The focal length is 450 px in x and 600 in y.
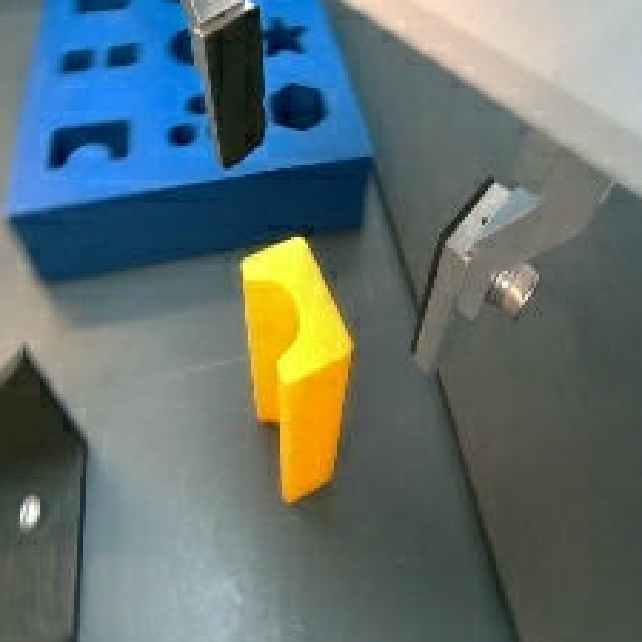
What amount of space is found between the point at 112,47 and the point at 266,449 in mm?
262

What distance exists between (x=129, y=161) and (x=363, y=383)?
181 millimetres

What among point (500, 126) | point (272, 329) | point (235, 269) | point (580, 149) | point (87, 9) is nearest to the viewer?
point (580, 149)

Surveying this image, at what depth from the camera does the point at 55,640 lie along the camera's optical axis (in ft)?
0.648

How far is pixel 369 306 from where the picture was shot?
11.84 inches

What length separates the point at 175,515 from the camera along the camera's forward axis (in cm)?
23.3

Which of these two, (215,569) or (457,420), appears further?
(457,420)

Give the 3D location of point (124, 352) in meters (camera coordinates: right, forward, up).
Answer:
(-0.124, 0.274, -0.015)

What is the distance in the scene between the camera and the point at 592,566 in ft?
0.646

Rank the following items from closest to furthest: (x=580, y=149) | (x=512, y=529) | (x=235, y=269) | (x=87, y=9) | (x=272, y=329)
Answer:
(x=580, y=149) → (x=272, y=329) → (x=512, y=529) → (x=235, y=269) → (x=87, y=9)

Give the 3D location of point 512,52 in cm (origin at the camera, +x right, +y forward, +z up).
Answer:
(2.9, 6.9, 3.1)

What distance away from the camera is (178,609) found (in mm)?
214

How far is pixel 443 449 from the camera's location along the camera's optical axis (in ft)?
0.850

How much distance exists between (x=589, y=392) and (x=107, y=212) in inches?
10.80

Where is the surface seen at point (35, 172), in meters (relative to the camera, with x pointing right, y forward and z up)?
(-0.178, 0.269, 0.070)

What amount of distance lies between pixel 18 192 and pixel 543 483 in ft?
1.038

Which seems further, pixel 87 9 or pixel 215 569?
pixel 87 9

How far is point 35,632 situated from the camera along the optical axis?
0.200 meters

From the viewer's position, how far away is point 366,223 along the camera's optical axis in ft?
1.095

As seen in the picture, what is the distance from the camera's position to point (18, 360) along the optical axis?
0.185 m

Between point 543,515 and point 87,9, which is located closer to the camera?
point 543,515

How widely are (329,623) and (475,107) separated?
0.814 feet

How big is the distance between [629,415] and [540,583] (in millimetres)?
70
